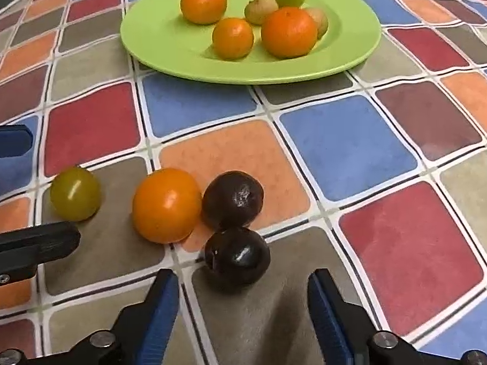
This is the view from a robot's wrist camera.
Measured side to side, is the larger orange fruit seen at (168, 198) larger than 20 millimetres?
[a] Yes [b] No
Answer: a
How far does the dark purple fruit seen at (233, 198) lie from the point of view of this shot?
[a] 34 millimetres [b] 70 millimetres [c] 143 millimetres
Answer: c
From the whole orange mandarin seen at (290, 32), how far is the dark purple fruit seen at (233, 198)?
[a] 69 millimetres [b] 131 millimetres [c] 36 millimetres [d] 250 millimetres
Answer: b
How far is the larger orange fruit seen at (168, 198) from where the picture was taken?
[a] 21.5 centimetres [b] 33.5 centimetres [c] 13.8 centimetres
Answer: c
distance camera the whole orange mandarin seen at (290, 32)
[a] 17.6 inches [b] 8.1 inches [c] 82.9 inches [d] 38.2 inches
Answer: b
